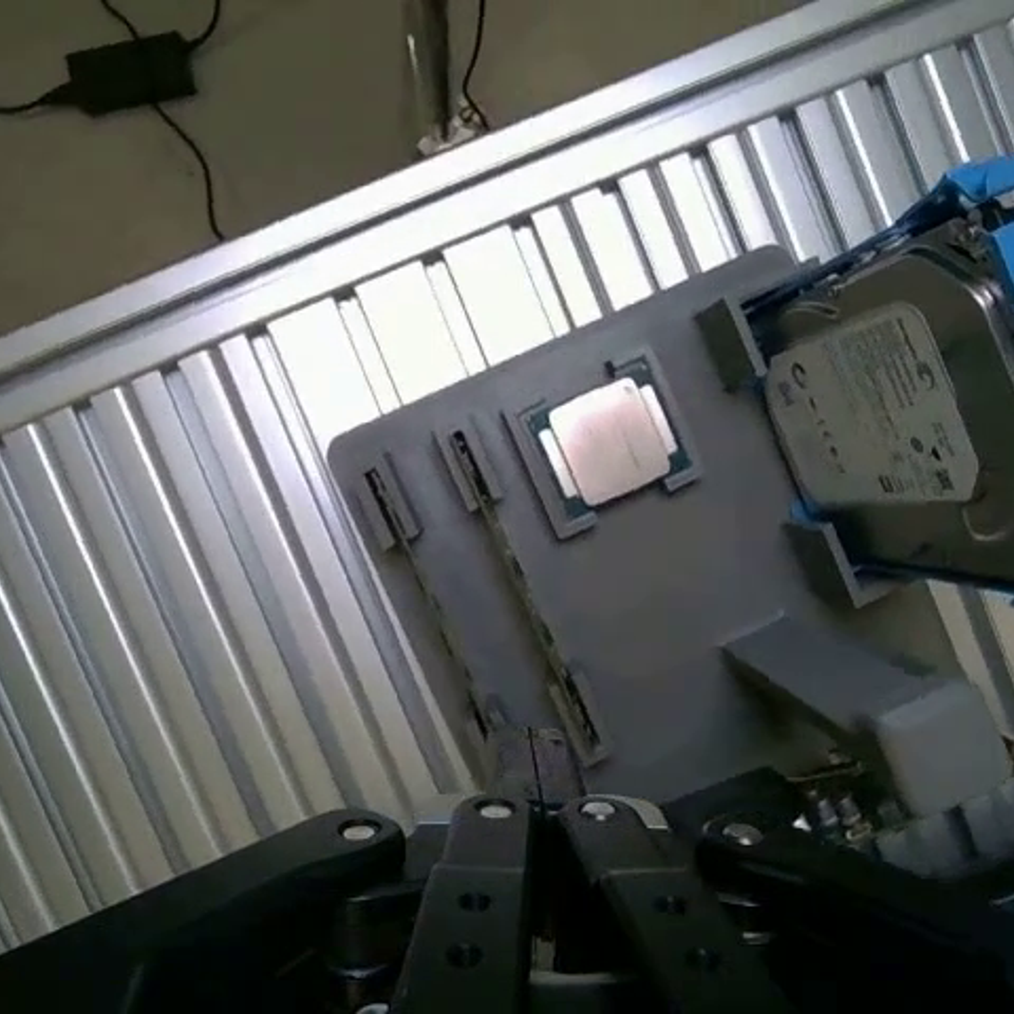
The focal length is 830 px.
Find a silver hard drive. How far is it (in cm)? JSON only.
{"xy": [922, 436], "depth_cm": 24.3}
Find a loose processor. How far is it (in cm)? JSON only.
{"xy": [620, 444], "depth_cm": 33.0}
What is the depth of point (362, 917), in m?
0.10
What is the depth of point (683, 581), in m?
0.35
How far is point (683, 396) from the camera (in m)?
0.34
